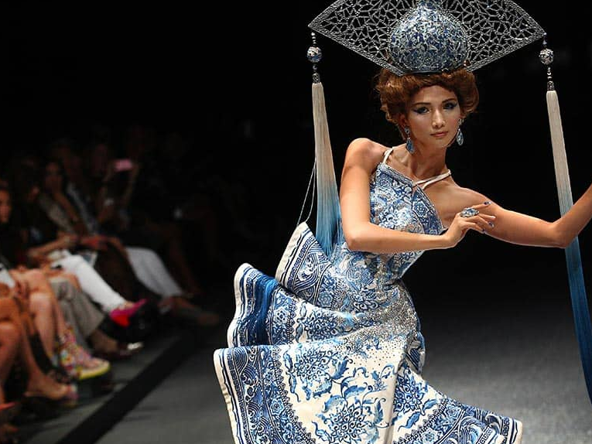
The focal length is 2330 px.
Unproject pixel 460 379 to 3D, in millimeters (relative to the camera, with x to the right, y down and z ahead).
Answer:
(730, 701, 10350)

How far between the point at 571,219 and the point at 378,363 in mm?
676

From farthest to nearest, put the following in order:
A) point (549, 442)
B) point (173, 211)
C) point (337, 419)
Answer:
point (173, 211) > point (549, 442) > point (337, 419)

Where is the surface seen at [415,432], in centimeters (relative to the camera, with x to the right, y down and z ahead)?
(32, 56, 617)

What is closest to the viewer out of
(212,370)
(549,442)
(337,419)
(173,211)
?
(337,419)

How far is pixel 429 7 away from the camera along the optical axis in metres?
6.39

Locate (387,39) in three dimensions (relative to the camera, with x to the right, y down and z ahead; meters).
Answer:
(0.25, -0.51, 6.47)

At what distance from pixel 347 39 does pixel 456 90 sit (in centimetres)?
36

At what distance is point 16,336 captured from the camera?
942 cm

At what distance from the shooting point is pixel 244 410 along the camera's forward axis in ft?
20.9

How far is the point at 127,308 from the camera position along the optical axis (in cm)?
1160

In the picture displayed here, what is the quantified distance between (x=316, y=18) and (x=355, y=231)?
0.71 metres

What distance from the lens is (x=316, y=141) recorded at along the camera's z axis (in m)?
6.58

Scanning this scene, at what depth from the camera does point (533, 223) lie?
651cm

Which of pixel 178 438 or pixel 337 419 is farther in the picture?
pixel 178 438

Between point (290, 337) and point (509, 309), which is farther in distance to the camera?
point (509, 309)

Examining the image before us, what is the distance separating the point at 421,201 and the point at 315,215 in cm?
92

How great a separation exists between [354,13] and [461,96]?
40cm

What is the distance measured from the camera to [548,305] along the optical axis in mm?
13142

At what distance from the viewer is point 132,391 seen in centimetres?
1113

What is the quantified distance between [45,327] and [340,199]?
385cm

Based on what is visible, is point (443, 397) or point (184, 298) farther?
point (184, 298)

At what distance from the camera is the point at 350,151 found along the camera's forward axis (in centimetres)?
655
